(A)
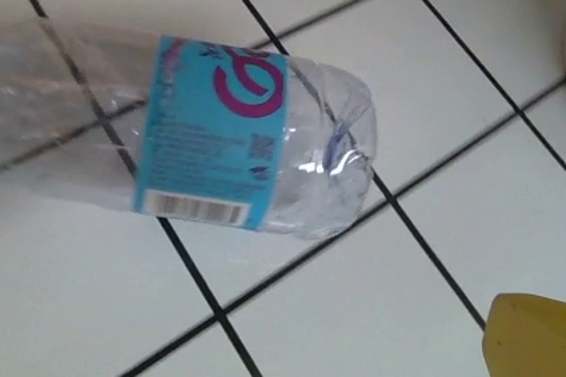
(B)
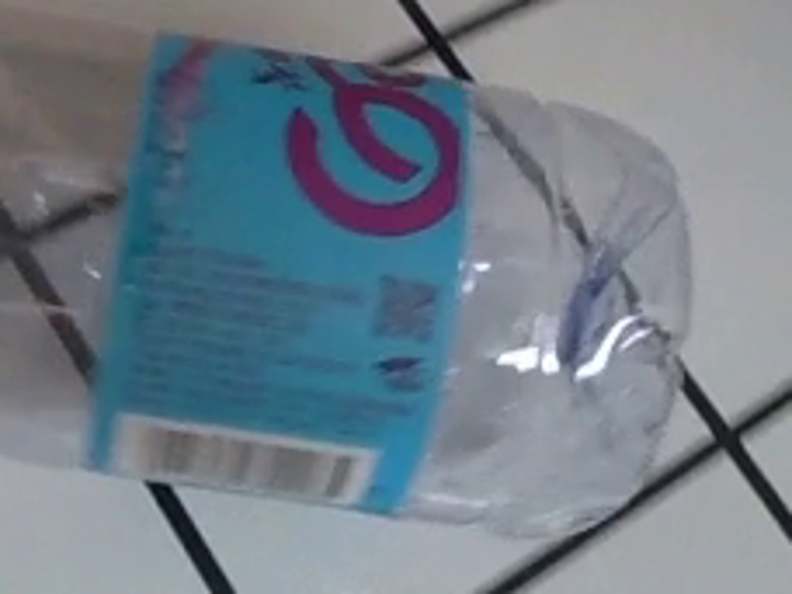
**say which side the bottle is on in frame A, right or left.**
Left

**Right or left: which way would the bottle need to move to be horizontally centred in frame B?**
Right

